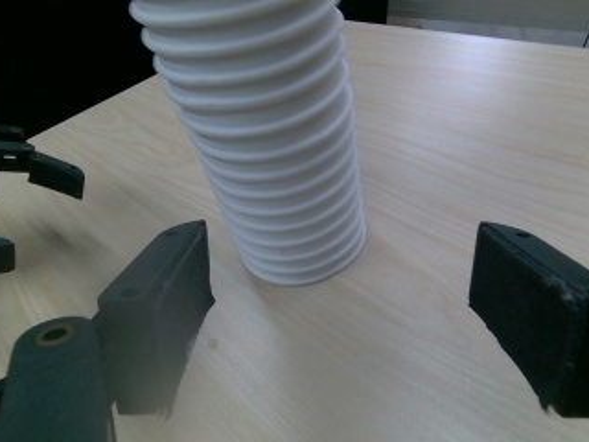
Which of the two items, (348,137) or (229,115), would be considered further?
(348,137)

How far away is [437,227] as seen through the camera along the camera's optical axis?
0.258 metres

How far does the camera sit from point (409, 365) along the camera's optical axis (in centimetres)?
19.5

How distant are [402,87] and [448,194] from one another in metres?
0.171

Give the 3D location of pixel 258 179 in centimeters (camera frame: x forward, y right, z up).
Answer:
(19.1, -1.7, 2.0)

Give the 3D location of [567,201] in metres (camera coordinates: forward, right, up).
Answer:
(0.252, 0.177, 0.012)

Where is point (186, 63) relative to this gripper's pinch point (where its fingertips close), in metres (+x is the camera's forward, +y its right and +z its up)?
(0.046, -0.054, 0.068)

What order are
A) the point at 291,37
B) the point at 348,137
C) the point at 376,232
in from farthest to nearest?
the point at 376,232 → the point at 348,137 → the point at 291,37

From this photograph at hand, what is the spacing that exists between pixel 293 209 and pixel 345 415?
101 mm

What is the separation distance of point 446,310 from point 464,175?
0.389ft

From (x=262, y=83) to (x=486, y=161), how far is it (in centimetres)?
20.8

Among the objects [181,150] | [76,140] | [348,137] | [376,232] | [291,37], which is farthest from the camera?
[76,140]

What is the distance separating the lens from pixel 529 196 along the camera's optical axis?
26.2 cm

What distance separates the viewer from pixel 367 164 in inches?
12.60

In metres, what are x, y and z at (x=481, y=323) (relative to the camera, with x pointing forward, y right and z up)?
(0.204, 0.097, -0.053)

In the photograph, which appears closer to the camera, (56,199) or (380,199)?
(380,199)

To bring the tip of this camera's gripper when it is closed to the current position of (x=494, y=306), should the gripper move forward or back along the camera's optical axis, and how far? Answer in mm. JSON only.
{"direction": "back", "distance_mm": 23}

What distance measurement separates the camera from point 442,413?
0.579 feet

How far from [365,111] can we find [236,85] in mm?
245

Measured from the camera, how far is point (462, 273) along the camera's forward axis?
9.00 inches

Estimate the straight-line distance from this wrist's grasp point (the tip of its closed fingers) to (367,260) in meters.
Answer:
0.142

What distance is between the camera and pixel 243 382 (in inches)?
8.13

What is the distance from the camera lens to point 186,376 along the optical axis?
21.5cm

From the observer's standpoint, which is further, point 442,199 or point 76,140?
point 76,140

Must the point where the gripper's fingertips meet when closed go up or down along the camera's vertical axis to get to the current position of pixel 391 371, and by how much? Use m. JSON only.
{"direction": "down", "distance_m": 0.067}

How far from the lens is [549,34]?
4.482 ft

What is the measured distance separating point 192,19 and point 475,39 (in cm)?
41.8
